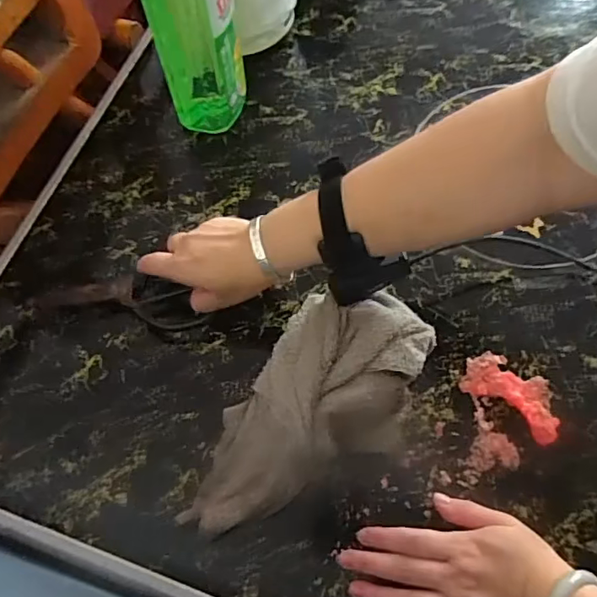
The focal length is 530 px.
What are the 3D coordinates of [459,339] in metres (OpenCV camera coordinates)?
(0.151, 0.038, 0.493)

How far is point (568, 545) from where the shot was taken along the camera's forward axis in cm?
41.6

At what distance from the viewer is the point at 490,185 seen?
1.143ft

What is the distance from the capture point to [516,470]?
0.438m

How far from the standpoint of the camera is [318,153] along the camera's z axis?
23.45 inches

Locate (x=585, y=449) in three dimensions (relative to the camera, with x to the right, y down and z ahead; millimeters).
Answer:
(242, 128, 444)

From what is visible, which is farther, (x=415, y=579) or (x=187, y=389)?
(x=187, y=389)

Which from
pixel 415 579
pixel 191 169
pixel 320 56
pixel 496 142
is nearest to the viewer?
pixel 496 142

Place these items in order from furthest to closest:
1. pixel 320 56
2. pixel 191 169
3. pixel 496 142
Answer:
1. pixel 320 56
2. pixel 191 169
3. pixel 496 142

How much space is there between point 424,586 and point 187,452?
218 millimetres

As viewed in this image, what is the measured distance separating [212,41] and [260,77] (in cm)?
13.4

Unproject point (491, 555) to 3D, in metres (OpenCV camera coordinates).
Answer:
(0.140, 0.187, 0.384)

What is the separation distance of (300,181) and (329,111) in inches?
4.28

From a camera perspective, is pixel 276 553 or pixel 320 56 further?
pixel 320 56

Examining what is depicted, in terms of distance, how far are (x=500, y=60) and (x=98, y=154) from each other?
0.497 metres

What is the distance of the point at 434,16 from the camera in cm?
68.5

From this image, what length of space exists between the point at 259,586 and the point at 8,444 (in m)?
0.256

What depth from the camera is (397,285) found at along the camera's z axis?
519 mm

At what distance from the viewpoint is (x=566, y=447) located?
44.4 cm

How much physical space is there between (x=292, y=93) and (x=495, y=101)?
34.4 cm

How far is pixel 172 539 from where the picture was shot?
0.432m

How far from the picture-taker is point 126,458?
462 millimetres

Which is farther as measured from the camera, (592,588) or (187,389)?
(187,389)
